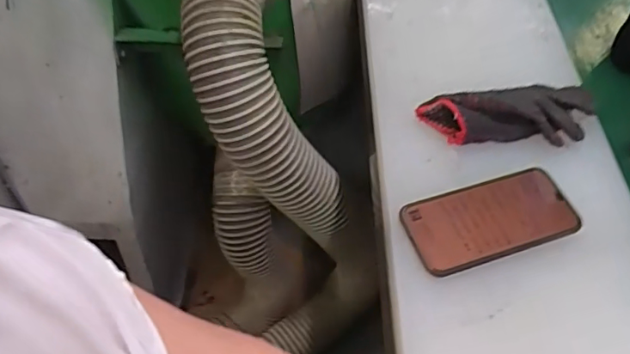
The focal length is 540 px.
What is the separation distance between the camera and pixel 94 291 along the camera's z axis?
0.23 m

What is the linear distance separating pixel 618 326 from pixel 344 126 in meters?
0.71

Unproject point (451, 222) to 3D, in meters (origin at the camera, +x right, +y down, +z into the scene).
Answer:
(0.126, 0.043, 0.504)

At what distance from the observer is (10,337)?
0.19 m

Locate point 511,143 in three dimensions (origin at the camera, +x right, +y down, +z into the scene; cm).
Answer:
(20.7, -3.5, 57.6)

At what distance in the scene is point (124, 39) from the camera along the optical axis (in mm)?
925

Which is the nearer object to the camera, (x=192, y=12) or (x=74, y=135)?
(x=192, y=12)

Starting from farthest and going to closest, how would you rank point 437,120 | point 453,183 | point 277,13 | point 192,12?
1. point 277,13
2. point 192,12
3. point 437,120
4. point 453,183

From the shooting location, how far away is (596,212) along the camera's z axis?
54.6 centimetres

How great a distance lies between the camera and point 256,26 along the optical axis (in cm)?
72.8

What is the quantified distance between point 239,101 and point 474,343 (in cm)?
42.4

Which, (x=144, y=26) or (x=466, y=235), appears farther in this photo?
(x=144, y=26)

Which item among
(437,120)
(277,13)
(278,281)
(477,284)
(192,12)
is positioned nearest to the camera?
(477,284)

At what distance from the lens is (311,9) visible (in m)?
0.86

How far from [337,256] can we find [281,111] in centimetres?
55.3

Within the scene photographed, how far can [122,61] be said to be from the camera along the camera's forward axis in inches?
37.48

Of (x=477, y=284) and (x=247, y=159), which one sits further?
(x=247, y=159)

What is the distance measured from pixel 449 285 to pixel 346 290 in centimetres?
77.1

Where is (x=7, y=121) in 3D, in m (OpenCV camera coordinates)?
(-0.514, -0.093, 0.902)

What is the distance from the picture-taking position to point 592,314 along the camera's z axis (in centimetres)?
46.3

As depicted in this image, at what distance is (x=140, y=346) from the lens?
0.809 ft

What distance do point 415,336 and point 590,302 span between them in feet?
0.51

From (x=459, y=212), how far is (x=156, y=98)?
66.8cm
